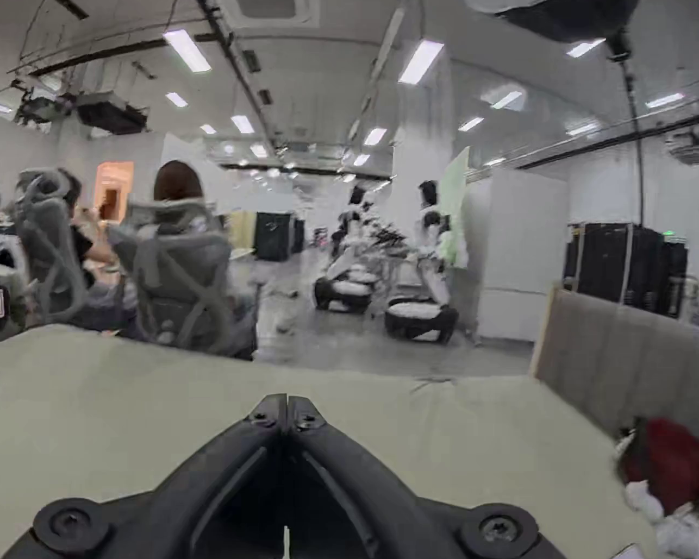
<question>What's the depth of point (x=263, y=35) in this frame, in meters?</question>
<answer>Approximately 4.744 meters</answer>
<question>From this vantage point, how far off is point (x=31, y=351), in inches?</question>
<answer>Approximately 24.1 inches</answer>
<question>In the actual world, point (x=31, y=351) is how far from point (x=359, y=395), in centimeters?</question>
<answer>Approximately 108.1 centimeters</answer>
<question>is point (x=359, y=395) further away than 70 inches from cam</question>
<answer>No</answer>
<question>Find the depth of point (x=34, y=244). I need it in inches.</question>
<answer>Approximately 34.0 inches</answer>
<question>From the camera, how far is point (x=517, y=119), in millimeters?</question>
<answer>Approximately 6126 millimeters</answer>
